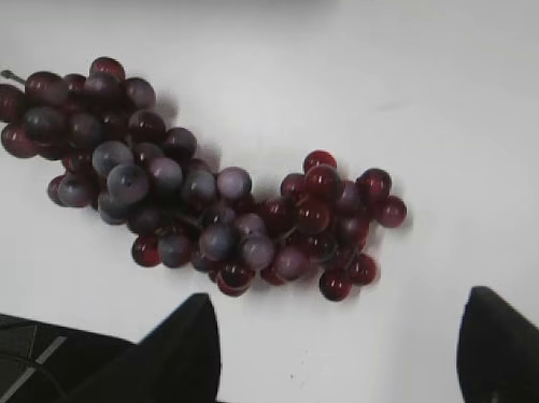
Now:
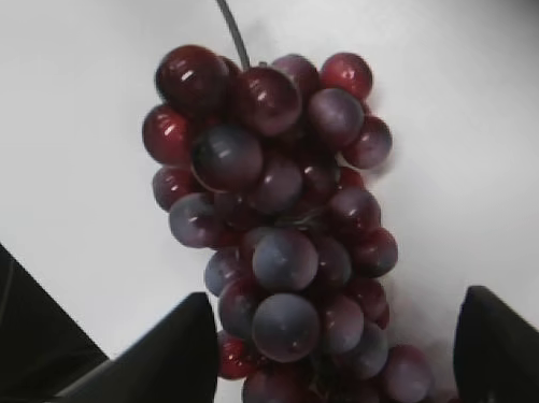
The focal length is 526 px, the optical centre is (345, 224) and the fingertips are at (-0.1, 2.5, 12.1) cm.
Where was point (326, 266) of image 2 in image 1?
[144, 156]
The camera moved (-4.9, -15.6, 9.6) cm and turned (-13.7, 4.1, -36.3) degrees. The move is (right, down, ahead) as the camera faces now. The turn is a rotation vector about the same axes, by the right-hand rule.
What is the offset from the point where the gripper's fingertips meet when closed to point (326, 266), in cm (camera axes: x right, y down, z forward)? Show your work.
Same point in image 1: (144, 156)
Lens distortion: small
With the camera's turn undone = (144, 156) rotated by (13.7, -4.1, 36.3) degrees = (213, -109)
Shift in y = -109 - 266 = -375 px
Pixels from centre = -109 - 224 = -333 px
Depth = (focal length × move down - pixels from centre × move ahead) / shift = (526 × (-15.6) - (-333) × 9.6) / (-375) = (-8205.6 - (-3196.8)) / (-375) = -5008.8 / (-375) = 13.4 cm
Right of the camera = (x - centre x) × depth / focal length = (326 - 345) × 13.4 / 526 = -0.5 cm
Down from the camera = (y - centre y) × depth / focal length = (266 - 224) × 13.4 / 526 = 1.1 cm
From the fingertips = (right, down, depth) - fingertips = (-0.5, 1.1, 13.4) - (-0.1, 2.5, 12.1) = (-0.4, -1.4, 1.3) cm
Between the fingers? no
